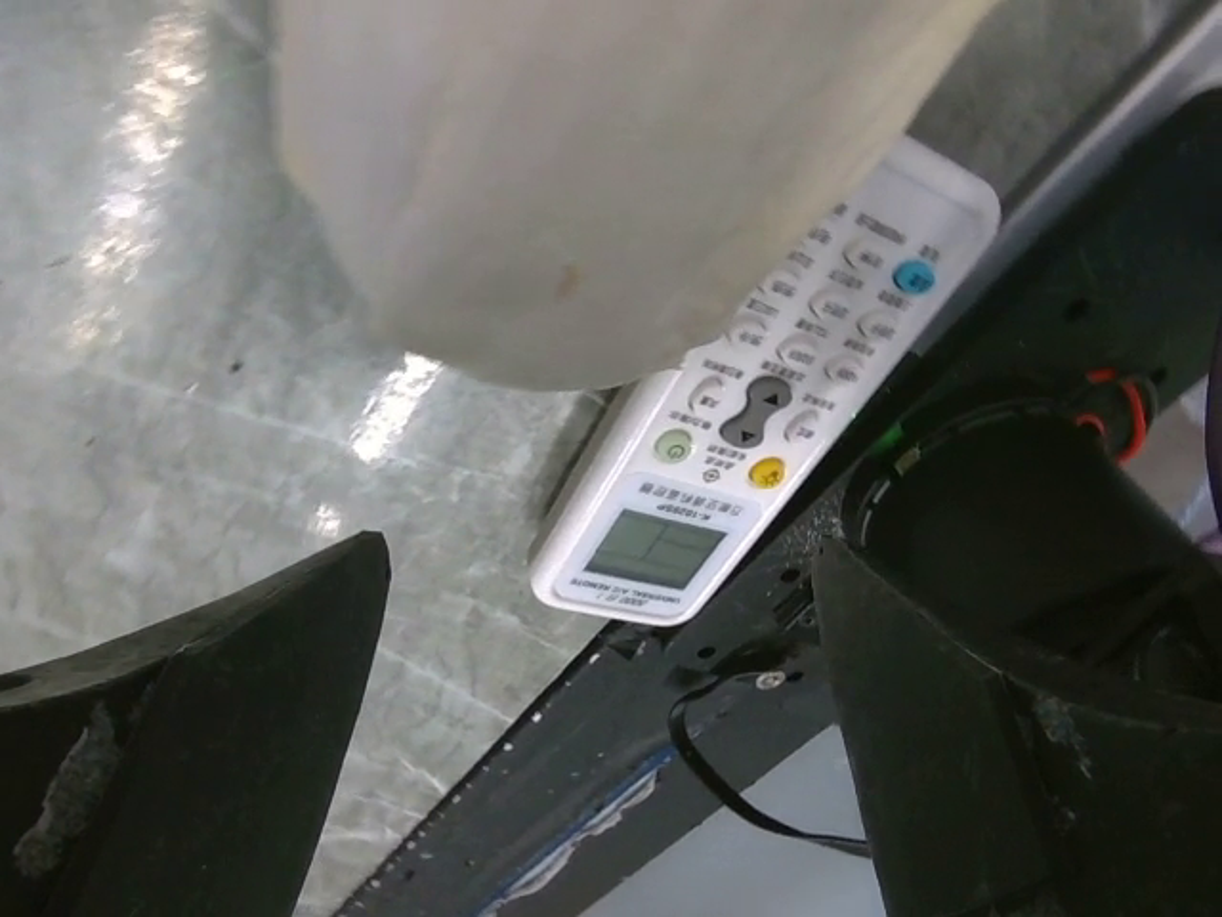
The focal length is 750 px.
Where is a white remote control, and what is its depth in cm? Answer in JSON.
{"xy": [701, 449], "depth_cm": 16.5}
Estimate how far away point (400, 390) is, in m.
0.17
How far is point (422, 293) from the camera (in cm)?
8.1
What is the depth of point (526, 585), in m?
0.22
